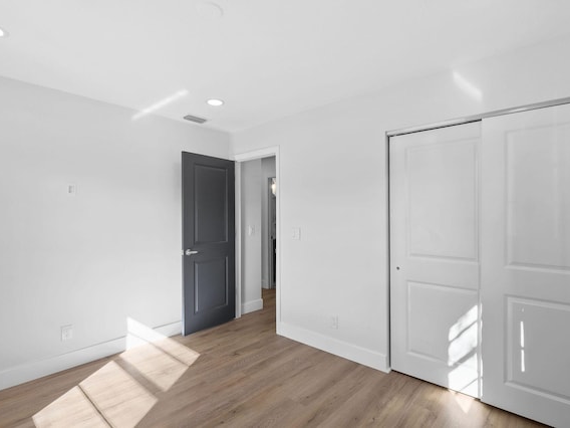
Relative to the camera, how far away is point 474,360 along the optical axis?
90.0 inches

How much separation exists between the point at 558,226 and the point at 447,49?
1.37m

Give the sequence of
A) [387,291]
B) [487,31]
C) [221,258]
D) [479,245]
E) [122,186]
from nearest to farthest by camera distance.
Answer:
[487,31], [479,245], [387,291], [122,186], [221,258]

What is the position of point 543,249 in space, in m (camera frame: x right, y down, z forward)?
(1.70, 0.23, 2.00)

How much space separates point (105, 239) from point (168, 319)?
1175mm

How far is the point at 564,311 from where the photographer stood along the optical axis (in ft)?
6.31

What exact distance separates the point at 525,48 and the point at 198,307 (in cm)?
382

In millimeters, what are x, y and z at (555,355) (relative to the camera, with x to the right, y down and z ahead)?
(1734, 904, 1950)

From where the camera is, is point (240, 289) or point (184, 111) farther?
point (240, 289)

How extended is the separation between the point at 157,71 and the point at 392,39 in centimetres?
179

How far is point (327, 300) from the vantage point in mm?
3168

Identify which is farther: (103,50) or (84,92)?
(84,92)

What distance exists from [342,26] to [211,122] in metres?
2.29

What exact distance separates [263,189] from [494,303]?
4.53 m

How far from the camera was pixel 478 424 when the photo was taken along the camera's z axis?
6.56 ft

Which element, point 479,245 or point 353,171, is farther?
point 353,171

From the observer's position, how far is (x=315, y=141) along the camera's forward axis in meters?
3.26

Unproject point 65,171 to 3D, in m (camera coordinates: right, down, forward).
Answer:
(-2.01, -0.39, 2.90)

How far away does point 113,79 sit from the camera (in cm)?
263

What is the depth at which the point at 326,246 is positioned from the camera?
3.17m

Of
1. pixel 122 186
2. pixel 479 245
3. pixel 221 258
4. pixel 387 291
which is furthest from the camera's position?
pixel 221 258

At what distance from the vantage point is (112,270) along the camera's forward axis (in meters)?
3.19

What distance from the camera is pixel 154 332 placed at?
3496mm
